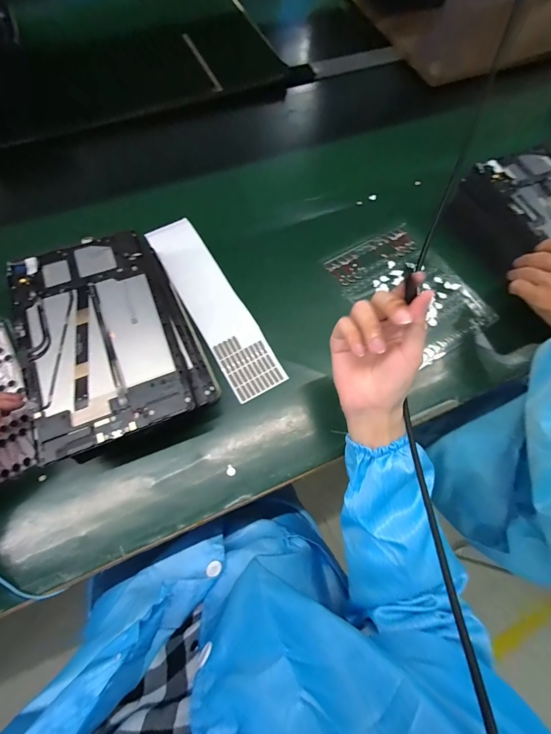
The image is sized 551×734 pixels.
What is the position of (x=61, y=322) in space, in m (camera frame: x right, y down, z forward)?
(-0.230, -0.048, 0.343)

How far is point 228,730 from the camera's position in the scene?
0.211 meters

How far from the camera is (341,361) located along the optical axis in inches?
12.17

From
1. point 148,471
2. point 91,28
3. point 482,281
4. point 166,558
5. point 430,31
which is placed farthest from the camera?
point 430,31

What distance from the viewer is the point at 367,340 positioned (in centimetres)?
27.4

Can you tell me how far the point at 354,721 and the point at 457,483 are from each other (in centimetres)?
47.9

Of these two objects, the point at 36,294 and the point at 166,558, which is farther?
the point at 166,558

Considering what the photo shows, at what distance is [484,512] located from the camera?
0.548 m

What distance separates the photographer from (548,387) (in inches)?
13.74

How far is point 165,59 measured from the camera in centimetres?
66.3

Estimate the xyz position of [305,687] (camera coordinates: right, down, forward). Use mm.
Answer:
(19, 201, 200)

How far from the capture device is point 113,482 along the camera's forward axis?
37.1 cm

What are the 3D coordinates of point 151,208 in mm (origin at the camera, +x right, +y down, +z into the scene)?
(-200, -255, 512)

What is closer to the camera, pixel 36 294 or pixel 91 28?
pixel 36 294

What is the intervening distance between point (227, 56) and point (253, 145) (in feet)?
0.677

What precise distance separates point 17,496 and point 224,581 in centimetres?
26.0

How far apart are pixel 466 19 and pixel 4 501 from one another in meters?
1.283

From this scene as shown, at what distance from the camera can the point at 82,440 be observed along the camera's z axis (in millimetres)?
300

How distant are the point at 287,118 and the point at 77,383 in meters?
0.726

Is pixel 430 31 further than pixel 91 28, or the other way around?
pixel 430 31

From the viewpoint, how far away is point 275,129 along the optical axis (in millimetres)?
720

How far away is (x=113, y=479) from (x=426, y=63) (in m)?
1.157

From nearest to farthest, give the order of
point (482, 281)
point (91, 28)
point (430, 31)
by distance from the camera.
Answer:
point (482, 281), point (91, 28), point (430, 31)
